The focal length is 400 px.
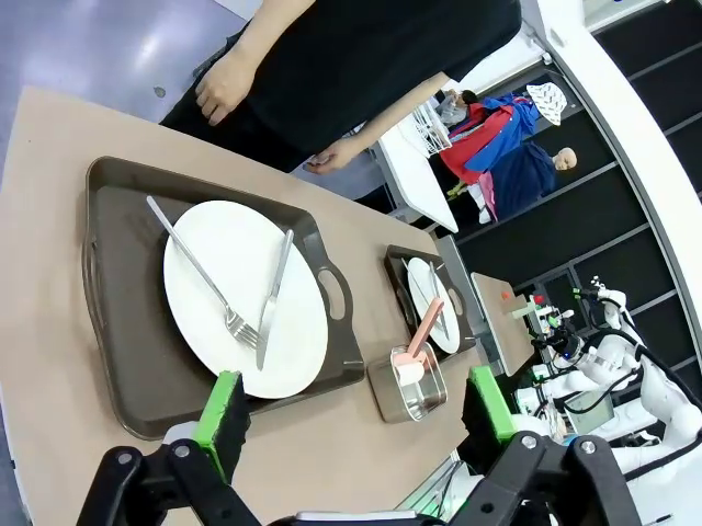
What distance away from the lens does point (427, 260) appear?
1071 millimetres

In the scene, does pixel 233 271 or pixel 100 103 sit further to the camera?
pixel 100 103

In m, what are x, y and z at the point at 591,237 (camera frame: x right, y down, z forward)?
(2.819, -0.372, 4.041)

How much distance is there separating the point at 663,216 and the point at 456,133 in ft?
9.951

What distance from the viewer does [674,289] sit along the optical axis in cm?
335.4

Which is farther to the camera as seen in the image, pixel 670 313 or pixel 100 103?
pixel 670 313

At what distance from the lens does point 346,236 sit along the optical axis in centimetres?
77.9

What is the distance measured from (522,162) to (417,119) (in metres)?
1.209

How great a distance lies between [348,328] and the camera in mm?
641

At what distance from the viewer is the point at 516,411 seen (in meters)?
1.854

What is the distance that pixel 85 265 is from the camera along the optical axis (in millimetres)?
312

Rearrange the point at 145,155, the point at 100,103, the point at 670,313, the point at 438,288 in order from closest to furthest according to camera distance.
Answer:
the point at 145,155 → the point at 438,288 → the point at 100,103 → the point at 670,313

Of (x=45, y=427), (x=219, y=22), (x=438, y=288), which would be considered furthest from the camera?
(x=219, y=22)

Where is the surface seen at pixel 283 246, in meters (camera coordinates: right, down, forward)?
(-0.094, -0.033, 0.558)

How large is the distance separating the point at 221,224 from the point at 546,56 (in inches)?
209.20

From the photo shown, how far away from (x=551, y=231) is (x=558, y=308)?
93.6cm

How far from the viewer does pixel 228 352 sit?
1.372ft

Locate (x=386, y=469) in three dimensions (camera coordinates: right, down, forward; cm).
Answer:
(5.7, 30.9, 55.9)

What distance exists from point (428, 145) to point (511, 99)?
1.817 ft

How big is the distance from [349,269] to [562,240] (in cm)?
437.3

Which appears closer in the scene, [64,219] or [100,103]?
[64,219]

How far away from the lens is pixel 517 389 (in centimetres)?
199.8

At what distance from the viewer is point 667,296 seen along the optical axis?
11.122 ft
